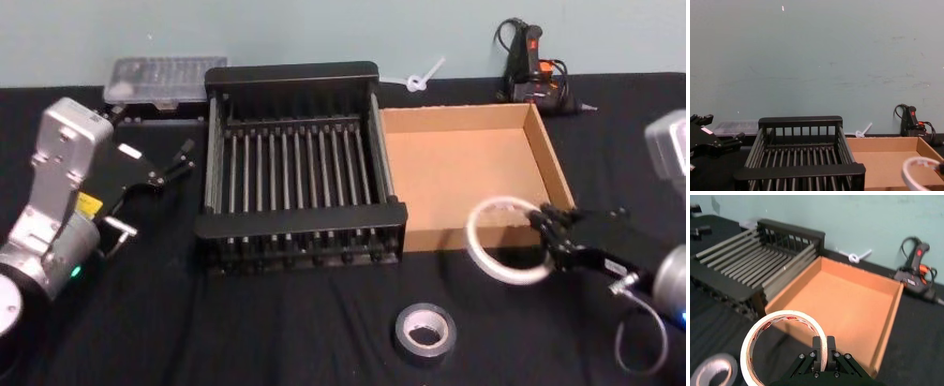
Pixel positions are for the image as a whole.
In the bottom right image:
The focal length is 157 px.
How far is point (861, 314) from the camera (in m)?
0.311
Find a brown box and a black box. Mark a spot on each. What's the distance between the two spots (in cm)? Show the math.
Brown box: pixel (841, 298), depth ≈ 34.3 cm
Black box: pixel (761, 263), depth ≈ 43.1 cm
Gap across the image ≈ 22.7 cm
Depth gap = 43.1 - 34.3 = 8.8 cm
Total distance = sqrt(gap across the image^2 + depth gap^2) = sqrt(22.7^2 + 8.8^2) = 24.3 cm
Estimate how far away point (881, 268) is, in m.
0.422
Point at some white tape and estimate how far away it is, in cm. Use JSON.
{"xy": [783, 344], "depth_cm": 26.6}
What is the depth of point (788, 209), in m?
0.502
